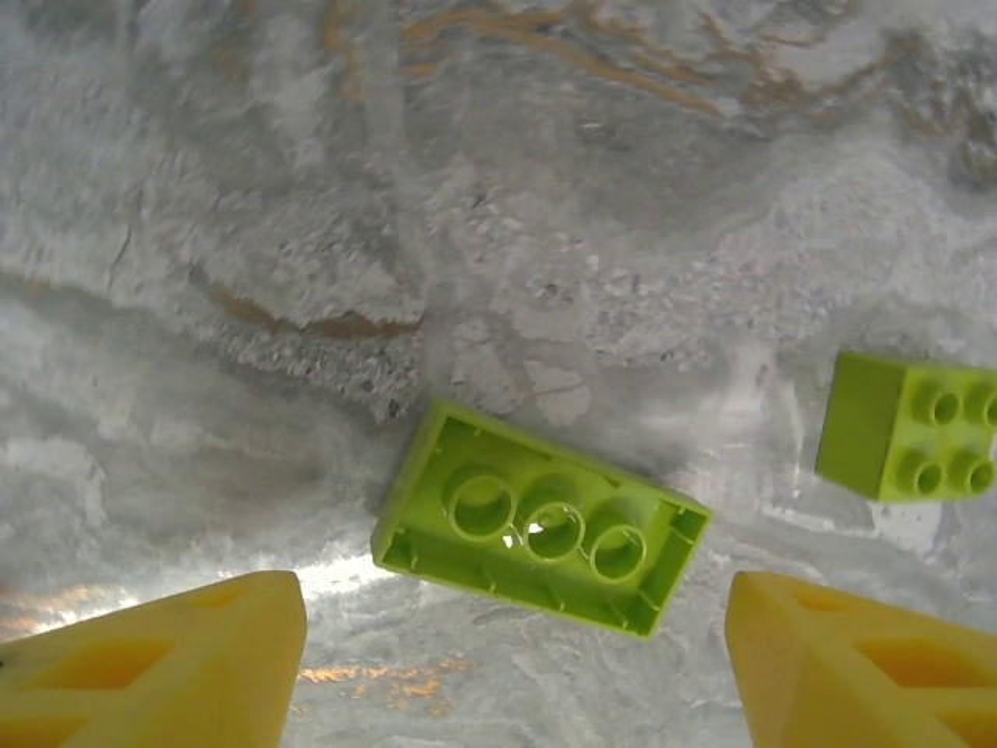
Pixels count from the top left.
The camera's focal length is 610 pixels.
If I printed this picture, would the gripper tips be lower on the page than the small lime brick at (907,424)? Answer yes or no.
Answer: yes
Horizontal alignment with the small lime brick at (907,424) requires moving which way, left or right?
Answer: right
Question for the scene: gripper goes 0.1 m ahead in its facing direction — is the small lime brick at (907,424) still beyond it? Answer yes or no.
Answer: no
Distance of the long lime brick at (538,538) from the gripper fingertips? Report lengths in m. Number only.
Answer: 0.03
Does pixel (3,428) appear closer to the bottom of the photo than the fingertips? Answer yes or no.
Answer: no
